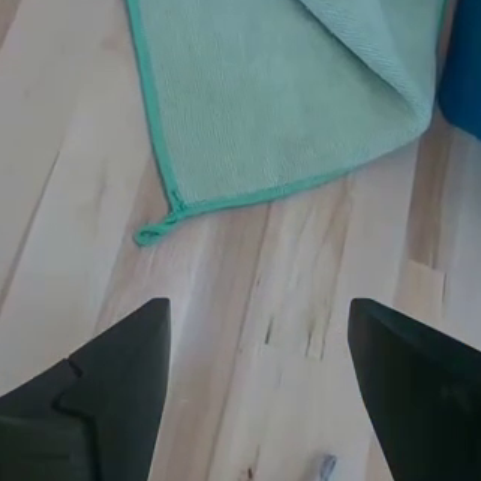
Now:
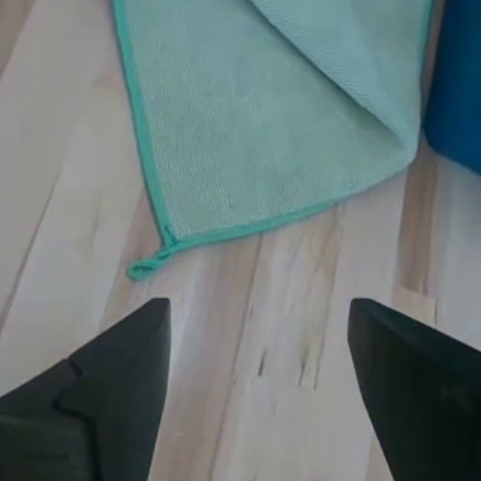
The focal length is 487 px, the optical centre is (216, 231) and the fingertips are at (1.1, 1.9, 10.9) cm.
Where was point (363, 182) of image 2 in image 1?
[374, 151]
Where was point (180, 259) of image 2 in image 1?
[188, 225]
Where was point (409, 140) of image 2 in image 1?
[423, 109]
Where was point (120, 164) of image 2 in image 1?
[127, 127]
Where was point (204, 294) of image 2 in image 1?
[211, 261]
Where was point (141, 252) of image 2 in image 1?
[148, 218]
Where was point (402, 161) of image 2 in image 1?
[414, 130]
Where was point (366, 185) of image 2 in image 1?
[377, 154]
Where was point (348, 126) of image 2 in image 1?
[360, 93]
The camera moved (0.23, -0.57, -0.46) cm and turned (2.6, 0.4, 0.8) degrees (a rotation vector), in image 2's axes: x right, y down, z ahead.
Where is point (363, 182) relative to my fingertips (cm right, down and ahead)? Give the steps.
In image 1: (374, 151)
Lens distortion: small
Corrected for the turn = (374, 151) rotated by (-2.6, -0.4, -0.8) degrees = (368, 172)
Disparity in y = 172 - 182 = -10 px
Pixels from centre = 172 - 231 = -59 px
Depth = (focal length · move down - pixels from centre · move ahead) / disparity = (487 · (-0.57) - (-59) · (-0.46)) / (-10) = (-277.59 - 27.14) / (-10) = -304.73 / (-10) = 30.5 cm
Right of the camera = (x - centre x) · depth / focal length = (363 - 216) · 30.5 / 487 = 9.2 cm
Down from the camera = (y - centre y) · depth / focal length = (182 - 231) · 30.5 / 487 = -3.1 cm
Offset = (right, down, depth) - fingertips = (9.2, -3.1, 30.5) - (1.1, 1.9, 10.9) = (8.1, -5.0, 19.6) cm
Would the fingertips close on that exact spot? no
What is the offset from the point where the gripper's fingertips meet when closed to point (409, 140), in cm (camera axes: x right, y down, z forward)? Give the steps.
In image 1: (423, 109)
Lens distortion: small
Corrected for the turn = (423, 109) rotated by (-2.6, -0.4, -0.8) degrees = (415, 130)
Disparity in y = 130 - 140 = -10 px
Pixels from centre = 130 - 231 = -101 px
Depth = (focal length · move down - pixels from centre · move ahead) / disparity = (487 · (-0.57) - (-101) · (-0.46)) / (-10) = (-277.59 - 46.46) / (-10) = -324.05 / (-10) = 32.4 cm
Right of the camera = (x - centre x) · depth / focal length = (409 - 216) · 32.4 / 487 = 12.8 cm
Down from the camera = (y - centre y) · depth / focal length = (140 - 231) · 32.4 / 487 = -6.1 cm
Offset = (right, down, depth) - fingertips = (12.8, -6.1, 32.4) - (1.1, 1.9, 10.9) = (11.7, -8.0, 21.5) cm
Would the fingertips close on that exact spot? no
